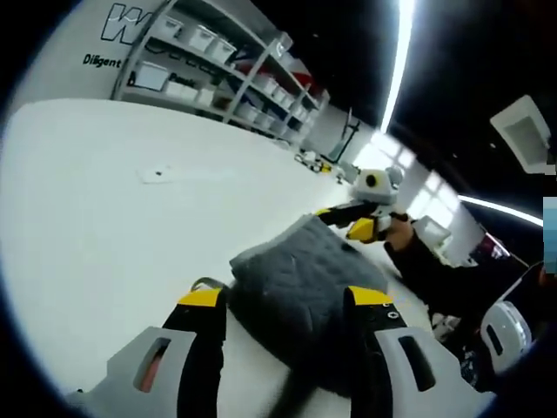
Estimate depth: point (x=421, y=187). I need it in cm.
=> Approximately 458.6 centimeters
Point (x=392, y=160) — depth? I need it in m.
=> Approximately 4.818 meters
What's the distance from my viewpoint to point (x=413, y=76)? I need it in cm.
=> Approximately 182.2 centimeters
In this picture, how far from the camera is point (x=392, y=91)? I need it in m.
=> Approximately 2.300 meters
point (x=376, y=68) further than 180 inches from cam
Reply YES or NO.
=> NO
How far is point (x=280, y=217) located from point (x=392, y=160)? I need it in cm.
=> Approximately 582.7 centimeters
